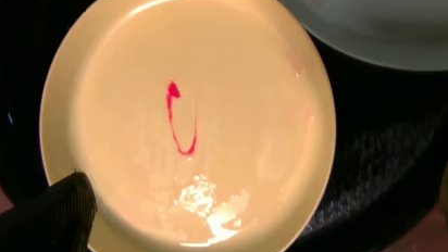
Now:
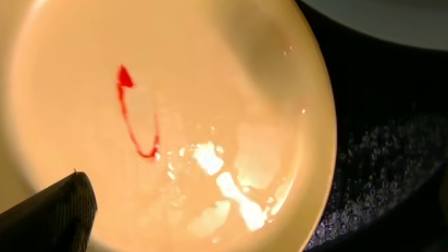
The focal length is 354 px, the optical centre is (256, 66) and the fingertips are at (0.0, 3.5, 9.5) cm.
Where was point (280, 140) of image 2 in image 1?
[291, 145]
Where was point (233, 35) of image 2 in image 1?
[262, 62]
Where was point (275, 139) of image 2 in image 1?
[288, 144]
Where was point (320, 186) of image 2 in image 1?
[319, 181]
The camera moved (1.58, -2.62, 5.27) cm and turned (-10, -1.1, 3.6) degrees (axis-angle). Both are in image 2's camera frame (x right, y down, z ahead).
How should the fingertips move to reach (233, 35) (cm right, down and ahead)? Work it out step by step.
Same point in image 1: (262, 62)
Lens distortion: small
Corrected for the turn = (262, 62) rotated by (10, 1.1, -3.6) degrees = (267, -1)
Shift in y = -1 - 35 = -36 px
Pixels from centre = -1 - 66 = -67 px
Depth = (focal length * move down - pixels from centre * move ahead) / shift = (354 * (-2.62) - (-67) * 5.27) / (-36) = (-927.48 - (-353.09)) / (-36) = -574.39 / (-36) = 16.0 cm
Right of the camera = (x - centre x) * depth / focal length = (233 - 256) * 16.0 / 354 = -1.0 cm
Down from the camera = (y - centre y) * depth / focal length = (35 - 66) * 16.0 / 354 = -1.4 cm
Offset = (right, down, depth) - fingertips = (-1.0, -1.4, 16.0) - (0.0, 3.5, 9.5) = (-1.0, -4.9, 6.5) cm
Between the fingers? no
